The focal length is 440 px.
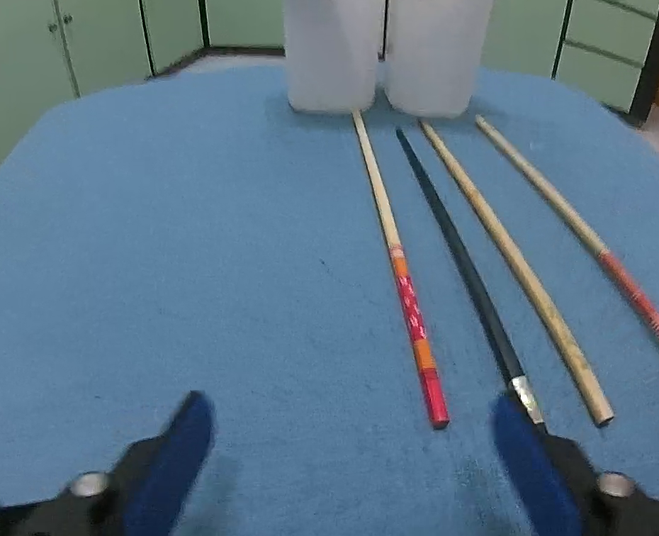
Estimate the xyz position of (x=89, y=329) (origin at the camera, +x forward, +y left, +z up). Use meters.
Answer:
(0.174, 0.108, -0.026)

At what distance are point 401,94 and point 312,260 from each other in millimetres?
174

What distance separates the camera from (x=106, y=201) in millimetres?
242

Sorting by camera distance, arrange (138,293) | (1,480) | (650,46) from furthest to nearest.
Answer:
1. (650,46)
2. (138,293)
3. (1,480)

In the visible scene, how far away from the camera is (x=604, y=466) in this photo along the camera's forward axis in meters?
0.12

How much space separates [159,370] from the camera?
0.522ft

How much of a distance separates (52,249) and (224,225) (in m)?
0.10

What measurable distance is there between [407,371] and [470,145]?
0.603ft

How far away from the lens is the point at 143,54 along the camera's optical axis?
1.58 m

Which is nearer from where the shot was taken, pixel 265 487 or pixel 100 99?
pixel 265 487

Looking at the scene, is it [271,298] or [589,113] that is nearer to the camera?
[271,298]

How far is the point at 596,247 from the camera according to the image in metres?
0.20

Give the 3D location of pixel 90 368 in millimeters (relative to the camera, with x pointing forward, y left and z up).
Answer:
(159, 100, -40)

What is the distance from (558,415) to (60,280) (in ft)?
0.78

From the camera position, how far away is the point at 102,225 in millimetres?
225

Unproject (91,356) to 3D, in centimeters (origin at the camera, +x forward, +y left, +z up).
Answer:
(16.3, 10.2, -3.6)

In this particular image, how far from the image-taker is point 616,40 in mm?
1288

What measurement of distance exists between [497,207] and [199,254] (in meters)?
0.16

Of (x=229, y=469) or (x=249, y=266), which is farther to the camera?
(x=249, y=266)

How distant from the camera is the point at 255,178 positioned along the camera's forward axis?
0.820 feet

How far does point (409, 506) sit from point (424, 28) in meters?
0.28

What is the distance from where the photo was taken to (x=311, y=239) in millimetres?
211

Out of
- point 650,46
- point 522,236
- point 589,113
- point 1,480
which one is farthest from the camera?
point 650,46
